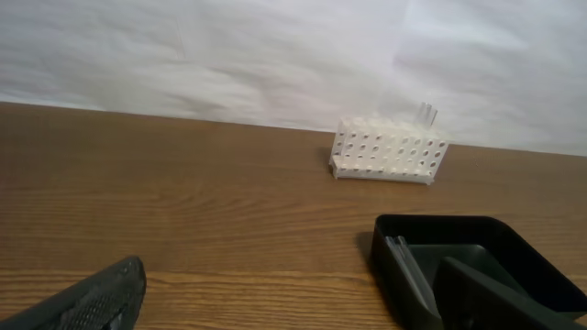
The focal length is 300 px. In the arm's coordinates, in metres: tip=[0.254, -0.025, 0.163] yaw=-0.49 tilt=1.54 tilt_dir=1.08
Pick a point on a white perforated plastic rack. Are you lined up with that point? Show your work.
White perforated plastic rack: at (386, 149)
Where the gripper would land if it went straight down: below the picture
Offset right in the picture ≈ 0.155 m
Offset up in the picture ≈ 0.384 m
Picture right, in the arm's axes = (cos(yaw), sin(yaw)) = (cos(-0.49), sin(-0.49)) = (0.882, -0.471)
Picture up, in the arm's axes = (-sin(yaw), cos(yaw)) = (0.471, 0.882)
Move = offset right × picture right + offset up × picture up = 0.155 × (0.882, -0.471) + 0.384 × (0.471, 0.882) = (0.318, 0.266) m
Goal = tip + move = (0.254, -0.025) + (0.318, 0.266) = (0.572, 0.241) m
Distance to move = √(0.318² + 0.266²) = 0.415 m
Lined up (within 0.02 m)? 0.415 ≥ 0.02, so no
